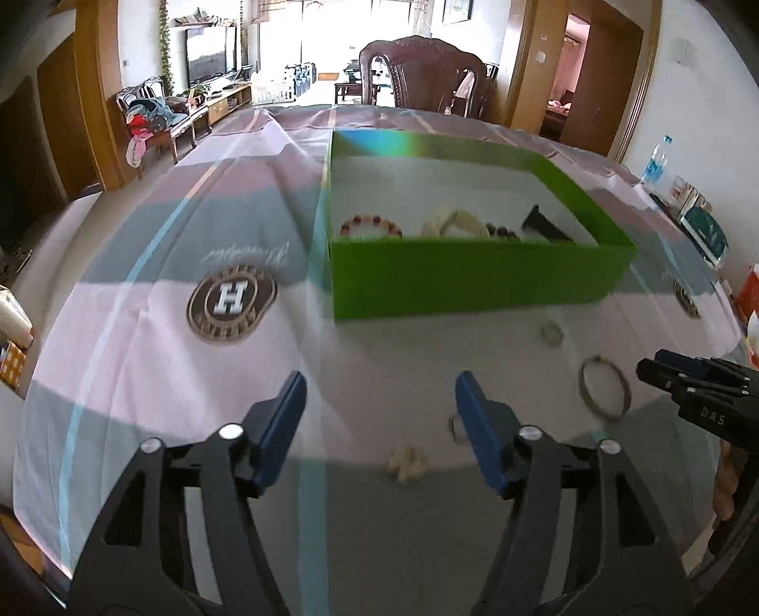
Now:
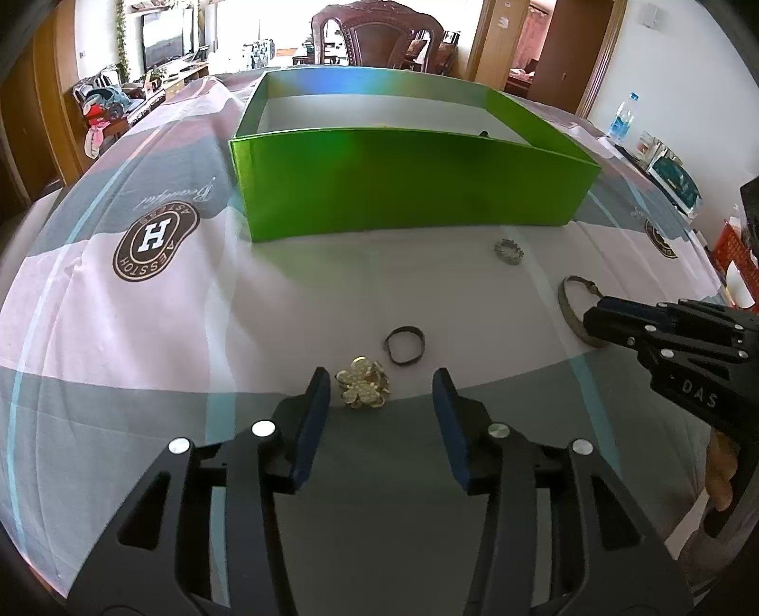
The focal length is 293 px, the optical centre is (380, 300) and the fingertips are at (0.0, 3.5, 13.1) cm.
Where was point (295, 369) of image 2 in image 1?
[377, 445]
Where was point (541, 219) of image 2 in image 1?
[581, 299]
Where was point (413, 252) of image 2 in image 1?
[474, 338]
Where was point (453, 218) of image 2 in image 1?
[508, 303]
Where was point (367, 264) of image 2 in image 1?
[436, 348]
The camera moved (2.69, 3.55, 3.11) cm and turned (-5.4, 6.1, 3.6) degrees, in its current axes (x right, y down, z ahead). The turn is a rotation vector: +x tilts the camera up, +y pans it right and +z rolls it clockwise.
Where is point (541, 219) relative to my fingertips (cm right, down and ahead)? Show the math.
In image 1: (581, 299)
Lens distortion: too large to triangulate
Estimated depth ~ 22.1 cm
Right of the camera ~ 14.1 cm
Down from the camera ~ -7.1 cm
Offset = (right, down, depth) - fingertips = (14.1, -7.1, 22.1) - (0.0, 3.5, 13.1) = (14.1, -10.6, 9.0) cm
Between the fingers? no
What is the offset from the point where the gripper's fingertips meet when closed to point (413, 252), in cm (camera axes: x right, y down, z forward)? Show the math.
In image 1: (474, 338)
Lens distortion: small
With the camera's turn undone = (474, 338) rotated by (5.4, -6.1, -3.6) degrees = (441, 305)
Disparity in y = 305 - 252 = 53 px
Pixels from centre = 305 - 300 = 5 px
Depth = (focal length * move down - pixels from centre * move ahead) / disparity = (293 * 3.55 - 5 * 3.11) / 53 = (1040.15 - 15.55) / 53 = 1024.6 / 53 = 19.3 cm
Right of the camera = (x - centre x) * depth / focal length = (413 - 380) * 19.3 / 293 = 2.2 cm
Down from the camera = (y - centre y) * depth / focal length = (252 - 300) * 19.3 / 293 = -3.2 cm
Offset = (right, down, depth) - fingertips = (2.2, -3.2, 19.3) - (0.0, 3.5, 13.1) = (2.2, -6.7, 6.2) cm
Between the fingers? no
